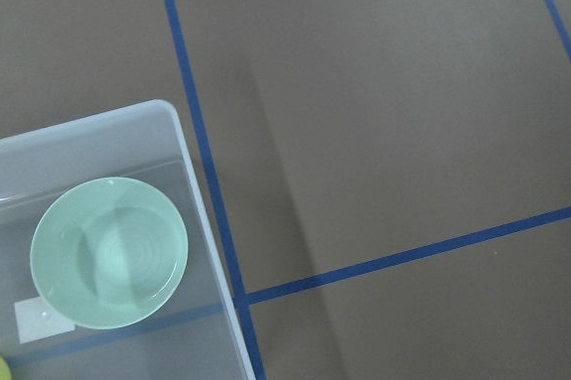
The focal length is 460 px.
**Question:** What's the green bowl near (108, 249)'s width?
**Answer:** 12.0 centimeters

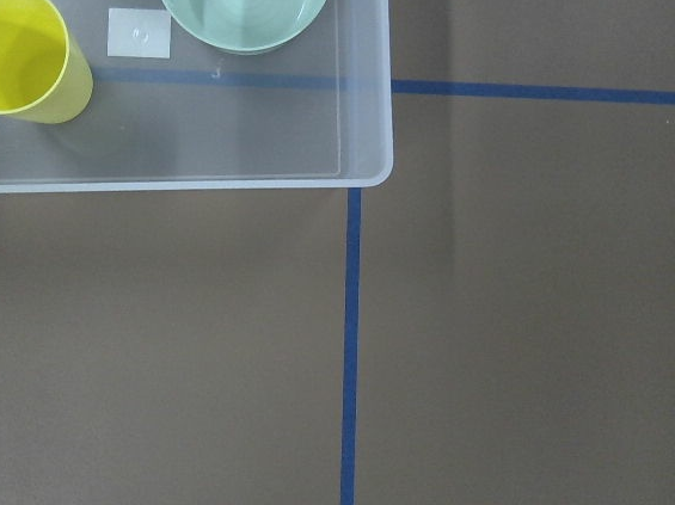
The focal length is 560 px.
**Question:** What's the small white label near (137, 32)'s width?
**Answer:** 4.5 centimeters

